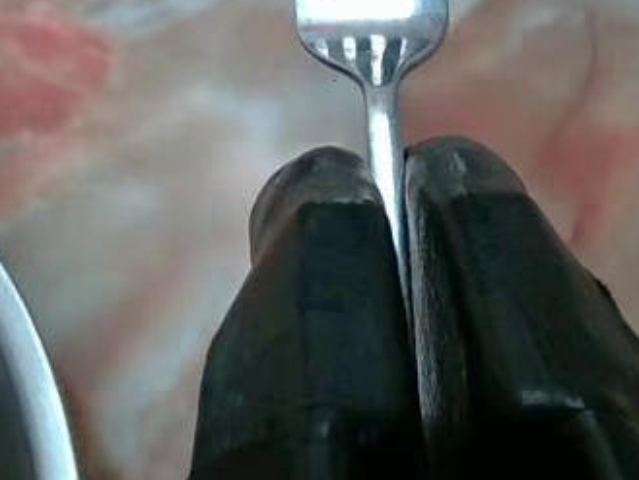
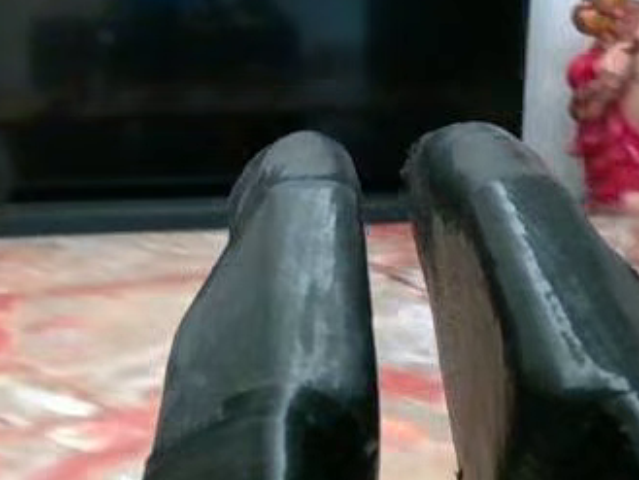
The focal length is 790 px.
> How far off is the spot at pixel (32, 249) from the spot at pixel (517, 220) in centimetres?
Roughly 85.3cm.
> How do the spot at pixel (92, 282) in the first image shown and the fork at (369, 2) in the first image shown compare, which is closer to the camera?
The fork at (369, 2) in the first image shown.
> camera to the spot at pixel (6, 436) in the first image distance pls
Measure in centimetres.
Roughly 10.5cm.
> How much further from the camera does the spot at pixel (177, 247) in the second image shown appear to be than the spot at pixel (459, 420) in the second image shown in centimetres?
Roughly 77.5cm.
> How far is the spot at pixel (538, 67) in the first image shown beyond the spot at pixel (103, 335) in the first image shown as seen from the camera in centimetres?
Roughly 4.1cm.
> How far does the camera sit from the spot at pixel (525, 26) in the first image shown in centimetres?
Roughly 18.8cm.
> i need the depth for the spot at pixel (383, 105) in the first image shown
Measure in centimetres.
Roughly 11.8cm.
